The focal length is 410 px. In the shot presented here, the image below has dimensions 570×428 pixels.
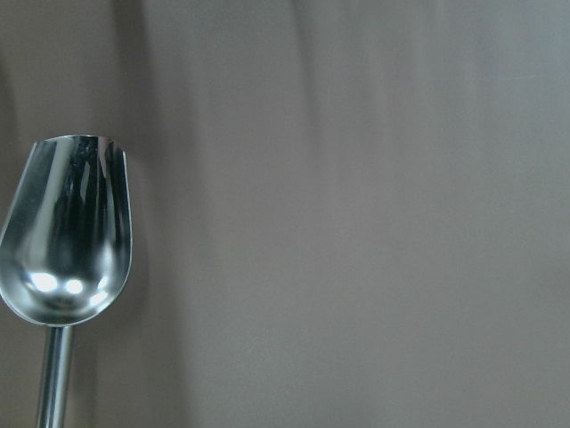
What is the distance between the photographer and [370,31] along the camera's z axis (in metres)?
0.35

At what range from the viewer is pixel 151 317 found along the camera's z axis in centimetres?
35.0

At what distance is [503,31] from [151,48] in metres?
0.30

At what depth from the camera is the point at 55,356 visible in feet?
0.99

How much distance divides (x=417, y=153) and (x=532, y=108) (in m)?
0.11

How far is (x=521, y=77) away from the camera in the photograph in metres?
0.36

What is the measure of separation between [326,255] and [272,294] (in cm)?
5.7

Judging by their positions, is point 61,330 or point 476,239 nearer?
point 61,330

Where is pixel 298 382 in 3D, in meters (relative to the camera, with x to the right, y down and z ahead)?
(0.011, 0.149, 0.360)

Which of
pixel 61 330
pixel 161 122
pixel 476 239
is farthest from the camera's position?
pixel 476 239

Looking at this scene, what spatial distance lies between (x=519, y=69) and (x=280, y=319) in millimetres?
303

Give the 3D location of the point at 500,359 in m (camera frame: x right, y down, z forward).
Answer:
(0.193, 0.133, 0.372)

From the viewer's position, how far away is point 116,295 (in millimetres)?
305

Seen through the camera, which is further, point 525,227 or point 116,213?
point 525,227

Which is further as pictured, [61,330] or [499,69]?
[499,69]

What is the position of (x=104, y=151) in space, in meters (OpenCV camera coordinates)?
(-0.144, -0.049, 0.327)

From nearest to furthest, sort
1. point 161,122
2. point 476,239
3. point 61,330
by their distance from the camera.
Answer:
point 61,330 → point 161,122 → point 476,239

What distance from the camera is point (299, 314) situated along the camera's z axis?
358mm

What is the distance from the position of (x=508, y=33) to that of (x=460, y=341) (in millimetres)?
274

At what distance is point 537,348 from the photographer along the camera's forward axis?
373 millimetres

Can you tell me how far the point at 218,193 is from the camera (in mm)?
348

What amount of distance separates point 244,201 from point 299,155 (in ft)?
0.20

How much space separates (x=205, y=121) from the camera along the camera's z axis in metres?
0.34
